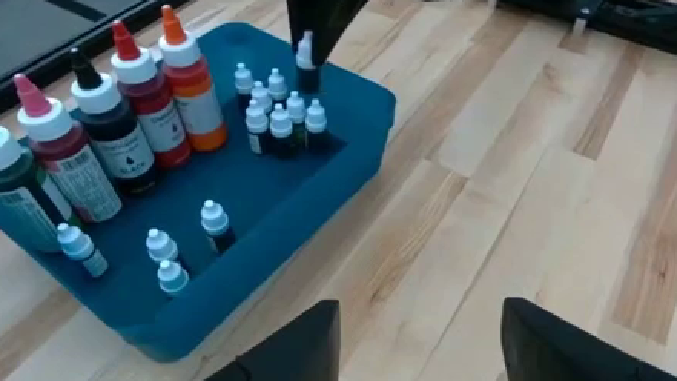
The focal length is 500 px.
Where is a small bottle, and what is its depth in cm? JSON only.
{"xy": [80, 249], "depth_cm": 32.7}
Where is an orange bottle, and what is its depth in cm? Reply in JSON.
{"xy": [186, 68], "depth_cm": 37.1}
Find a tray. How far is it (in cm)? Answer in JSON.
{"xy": [261, 195], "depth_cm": 40.6}
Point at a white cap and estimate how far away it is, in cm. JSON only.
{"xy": [163, 248], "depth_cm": 32.1}
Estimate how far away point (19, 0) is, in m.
2.29
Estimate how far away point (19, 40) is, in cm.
208.7
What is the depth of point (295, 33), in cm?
36.3
